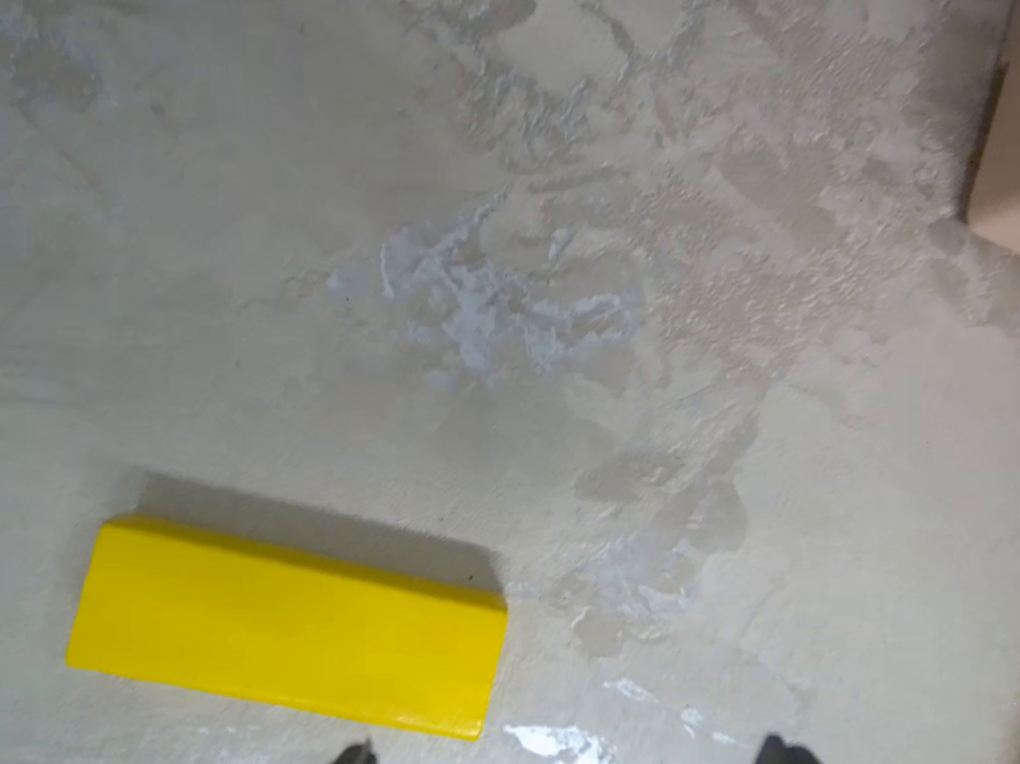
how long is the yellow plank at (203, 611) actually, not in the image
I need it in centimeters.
8.9 cm.

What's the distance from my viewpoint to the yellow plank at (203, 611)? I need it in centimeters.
14.3 cm.

